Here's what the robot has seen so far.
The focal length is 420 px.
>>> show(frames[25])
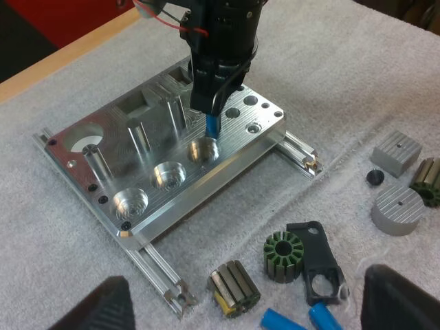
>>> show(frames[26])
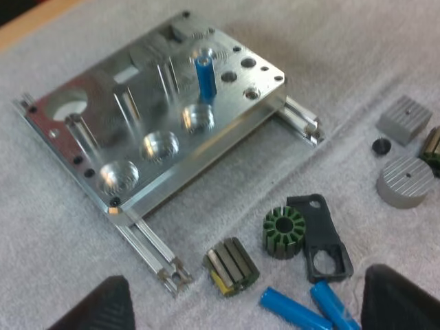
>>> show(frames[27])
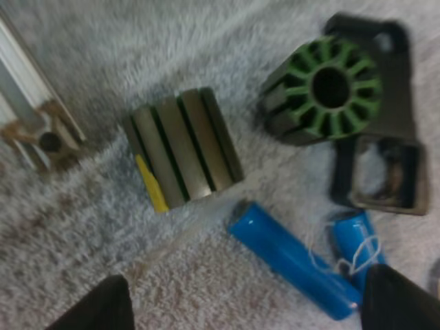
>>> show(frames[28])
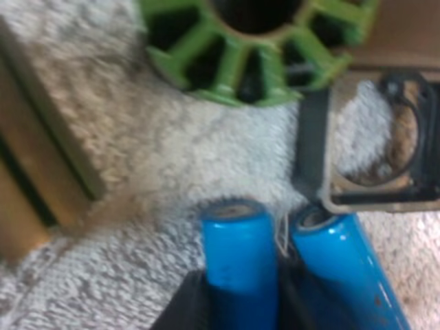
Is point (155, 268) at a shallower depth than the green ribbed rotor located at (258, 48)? no
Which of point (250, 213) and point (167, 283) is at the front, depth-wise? point (250, 213)
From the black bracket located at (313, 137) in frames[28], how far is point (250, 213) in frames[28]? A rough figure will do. 1 in
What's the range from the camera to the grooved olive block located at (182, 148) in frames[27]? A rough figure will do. 6 in
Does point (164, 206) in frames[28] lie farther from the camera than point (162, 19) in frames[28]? yes
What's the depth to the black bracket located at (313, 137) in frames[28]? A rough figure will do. 4 in
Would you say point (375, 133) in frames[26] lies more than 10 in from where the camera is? yes
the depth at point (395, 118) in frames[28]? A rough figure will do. 4 in
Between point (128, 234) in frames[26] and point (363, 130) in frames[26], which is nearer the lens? point (128, 234) in frames[26]
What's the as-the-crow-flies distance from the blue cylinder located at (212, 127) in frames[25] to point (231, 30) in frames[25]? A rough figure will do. 6 in
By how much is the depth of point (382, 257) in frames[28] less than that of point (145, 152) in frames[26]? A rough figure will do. 12 in
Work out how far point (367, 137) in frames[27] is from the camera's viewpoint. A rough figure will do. 8 in
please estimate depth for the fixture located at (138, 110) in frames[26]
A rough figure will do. 18 in
